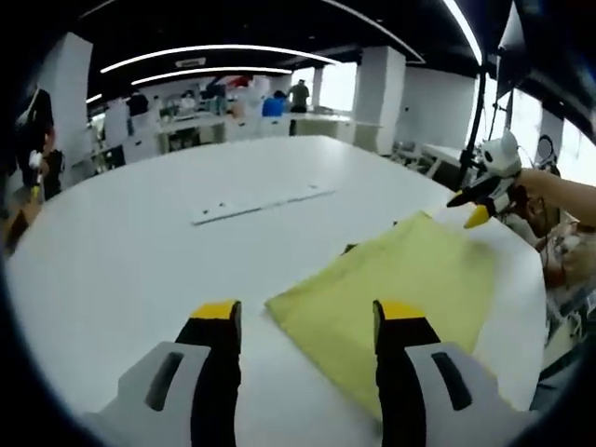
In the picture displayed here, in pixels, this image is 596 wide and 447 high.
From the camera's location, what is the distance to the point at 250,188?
1.331 ft

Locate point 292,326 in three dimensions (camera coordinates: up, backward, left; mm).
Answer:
(-99, -165, 12)

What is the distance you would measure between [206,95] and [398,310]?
253.55 inches

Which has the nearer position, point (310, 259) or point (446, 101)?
point (310, 259)

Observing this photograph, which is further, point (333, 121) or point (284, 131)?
point (333, 121)

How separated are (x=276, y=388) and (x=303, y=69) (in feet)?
23.927

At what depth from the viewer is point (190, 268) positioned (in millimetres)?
211

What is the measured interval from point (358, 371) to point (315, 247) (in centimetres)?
17.2

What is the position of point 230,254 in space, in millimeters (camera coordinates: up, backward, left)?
(-45, -241, 98)

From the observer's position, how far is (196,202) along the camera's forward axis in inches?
13.48

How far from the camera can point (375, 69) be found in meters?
3.159

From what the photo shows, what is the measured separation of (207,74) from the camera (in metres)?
4.275

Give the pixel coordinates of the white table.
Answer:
(130, 251)

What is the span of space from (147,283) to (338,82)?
236.80 inches

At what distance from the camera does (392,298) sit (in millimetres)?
197

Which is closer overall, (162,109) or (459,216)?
(459,216)

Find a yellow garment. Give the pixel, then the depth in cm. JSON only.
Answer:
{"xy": [400, 284], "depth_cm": 21.5}

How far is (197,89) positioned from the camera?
169.78 inches

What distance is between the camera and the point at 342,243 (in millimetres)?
281
